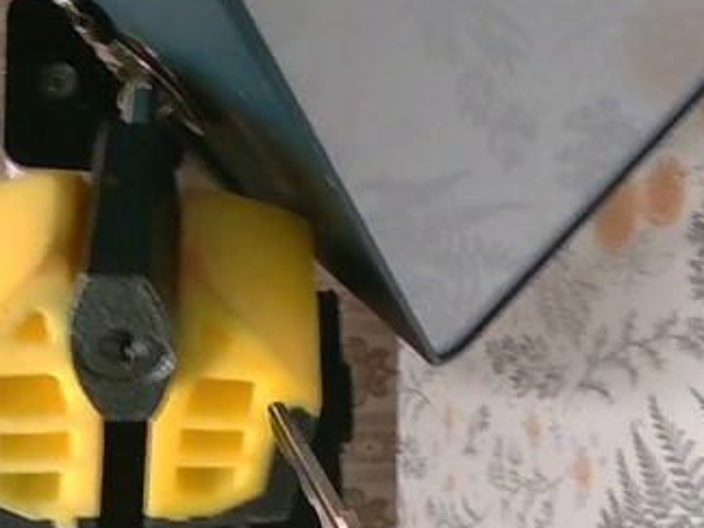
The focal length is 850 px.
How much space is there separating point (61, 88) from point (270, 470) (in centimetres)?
10.5

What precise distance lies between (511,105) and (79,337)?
73 millimetres

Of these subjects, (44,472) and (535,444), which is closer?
(44,472)

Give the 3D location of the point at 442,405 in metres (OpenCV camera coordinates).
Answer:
(0.067, 0.105, 0.625)

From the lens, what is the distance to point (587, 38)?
0.137 meters

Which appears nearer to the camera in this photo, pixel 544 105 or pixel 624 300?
pixel 544 105

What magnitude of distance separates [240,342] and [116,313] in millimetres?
22

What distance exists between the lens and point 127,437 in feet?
0.537

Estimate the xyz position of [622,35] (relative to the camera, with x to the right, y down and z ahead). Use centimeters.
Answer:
(4.7, -4.0, 14.6)

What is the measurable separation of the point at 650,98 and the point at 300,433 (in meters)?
0.101

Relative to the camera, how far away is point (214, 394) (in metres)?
0.132

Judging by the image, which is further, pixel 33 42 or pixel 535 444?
pixel 535 444

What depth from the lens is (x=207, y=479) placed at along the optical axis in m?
0.147

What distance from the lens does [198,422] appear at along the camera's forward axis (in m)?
0.132

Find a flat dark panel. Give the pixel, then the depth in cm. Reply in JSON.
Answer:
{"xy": [507, 3], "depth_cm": 11.3}

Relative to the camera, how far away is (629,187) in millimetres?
388

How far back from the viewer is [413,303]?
15.6 cm

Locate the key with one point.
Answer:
(320, 496)

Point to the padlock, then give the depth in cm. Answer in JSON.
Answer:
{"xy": [127, 344], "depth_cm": 10.9}

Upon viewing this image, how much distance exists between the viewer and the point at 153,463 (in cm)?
13.9
